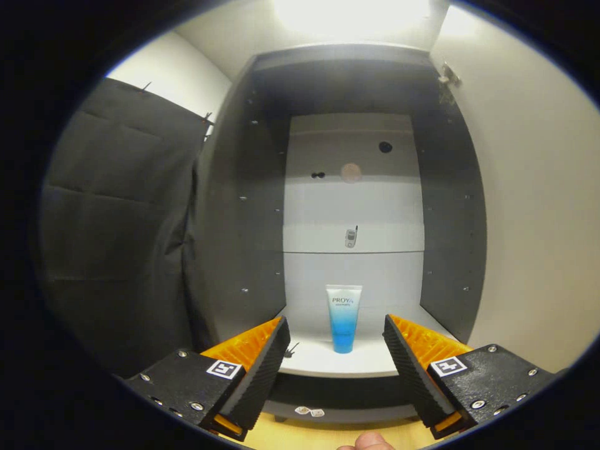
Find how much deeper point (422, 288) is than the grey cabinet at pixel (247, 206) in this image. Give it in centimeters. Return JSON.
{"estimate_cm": 6.2}
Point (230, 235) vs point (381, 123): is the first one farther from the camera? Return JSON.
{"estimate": false}
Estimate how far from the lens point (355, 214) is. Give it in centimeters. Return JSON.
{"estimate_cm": 45.5}
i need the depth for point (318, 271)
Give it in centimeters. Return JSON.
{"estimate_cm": 45.8}
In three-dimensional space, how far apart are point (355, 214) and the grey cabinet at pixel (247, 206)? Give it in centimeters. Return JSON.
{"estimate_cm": 24.9}
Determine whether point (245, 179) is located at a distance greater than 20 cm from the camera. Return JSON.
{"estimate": true}
